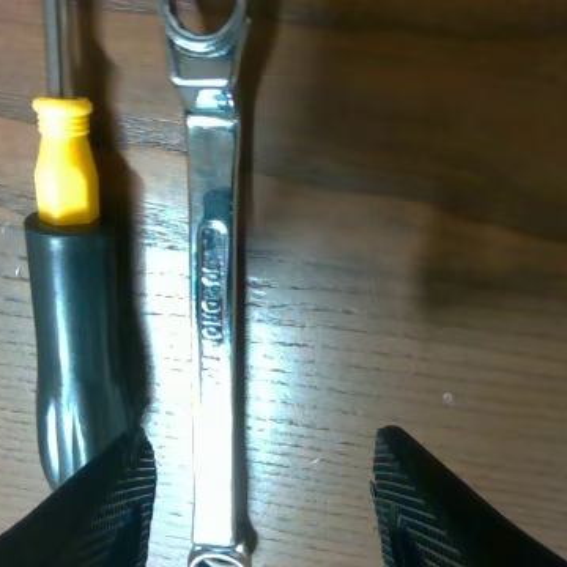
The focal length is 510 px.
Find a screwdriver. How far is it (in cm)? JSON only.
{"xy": [82, 410], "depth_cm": 11.5}
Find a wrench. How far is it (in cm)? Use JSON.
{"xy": [205, 55], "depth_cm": 9.0}
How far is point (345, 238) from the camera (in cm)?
11.0
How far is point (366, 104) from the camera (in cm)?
9.8
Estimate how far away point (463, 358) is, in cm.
11.9
